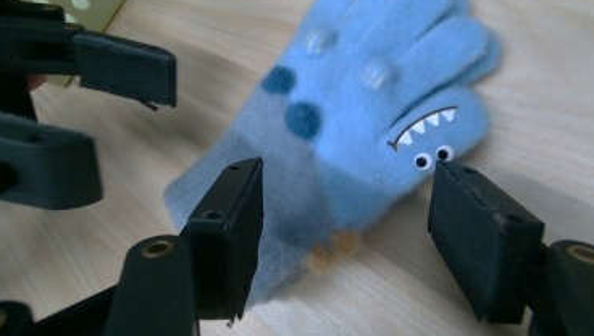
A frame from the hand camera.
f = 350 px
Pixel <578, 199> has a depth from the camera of 10.1 cm.
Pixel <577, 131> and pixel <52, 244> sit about 26.3 cm from each other.
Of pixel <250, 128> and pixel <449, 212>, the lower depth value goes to pixel <449, 212>.
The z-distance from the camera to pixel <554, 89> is 11.2 cm.
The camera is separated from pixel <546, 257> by 6.4 cm.
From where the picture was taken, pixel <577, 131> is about 10.6 cm away.
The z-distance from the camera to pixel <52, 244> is 21.4 cm.
